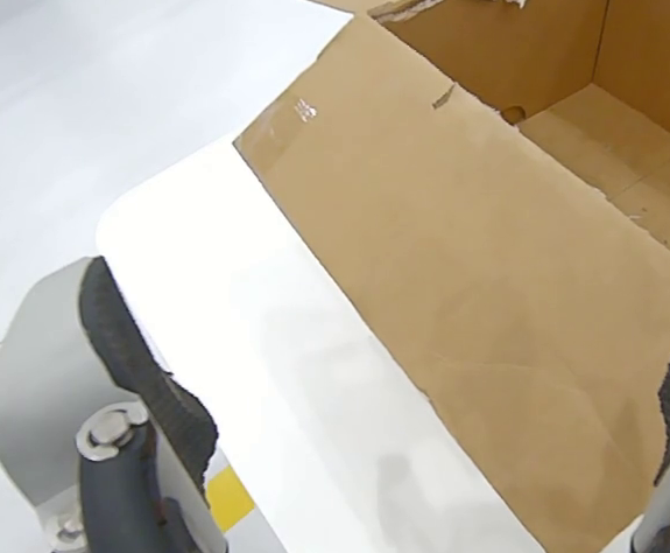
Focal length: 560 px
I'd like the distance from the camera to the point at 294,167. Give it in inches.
12.9in
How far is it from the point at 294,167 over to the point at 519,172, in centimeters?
13.4cm
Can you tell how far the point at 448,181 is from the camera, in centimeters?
26.7cm
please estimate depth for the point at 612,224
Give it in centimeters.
21.6cm
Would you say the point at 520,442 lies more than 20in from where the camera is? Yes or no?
no
